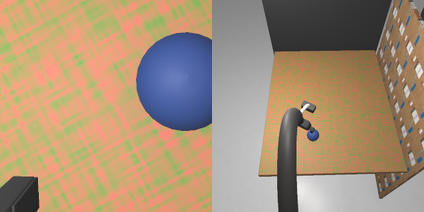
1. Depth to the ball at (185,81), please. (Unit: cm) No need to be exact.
About 26 centimeters
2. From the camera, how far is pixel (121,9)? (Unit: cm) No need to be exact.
About 34 centimeters
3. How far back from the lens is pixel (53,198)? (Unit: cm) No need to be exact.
About 34 centimeters
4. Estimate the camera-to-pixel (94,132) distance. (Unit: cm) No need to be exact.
About 34 centimeters
